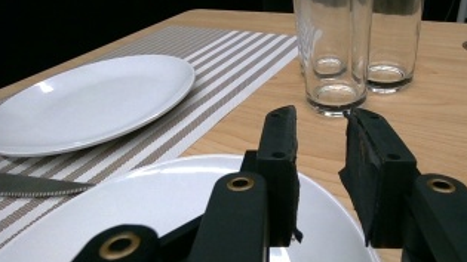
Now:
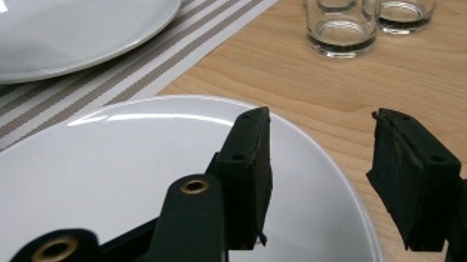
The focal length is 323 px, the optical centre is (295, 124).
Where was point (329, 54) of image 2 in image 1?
[327, 113]
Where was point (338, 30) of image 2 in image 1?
[333, 93]
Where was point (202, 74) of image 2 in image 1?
[216, 137]
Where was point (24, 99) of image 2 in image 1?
[59, 169]
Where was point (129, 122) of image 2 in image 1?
[158, 180]
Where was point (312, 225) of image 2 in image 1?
[324, 259]
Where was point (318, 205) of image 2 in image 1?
[328, 240]
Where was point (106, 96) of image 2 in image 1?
[133, 161]
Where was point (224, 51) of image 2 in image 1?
[235, 116]
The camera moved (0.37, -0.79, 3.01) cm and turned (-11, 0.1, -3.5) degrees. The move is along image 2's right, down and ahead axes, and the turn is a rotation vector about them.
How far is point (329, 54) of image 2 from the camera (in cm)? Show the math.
Same point in image 1: (327, 113)
Lens distortion: small
Corrected for the turn = (327, 113) rotated by (11, -0.1, 3.5) degrees = (330, 52)
Parallax in y = 52 - 54 = -2 px, too small to triangulate
Depth ≈ 25.2 cm
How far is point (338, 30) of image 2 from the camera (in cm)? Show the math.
Same point in image 1: (333, 93)
Lens distortion: small
Corrected for the turn = (333, 93) rotated by (11, -0.1, 3.5) degrees = (338, 31)
Parallax in y = 31 - 30 = 1 px, too small to triangulate
Depth ≈ 23.7 cm
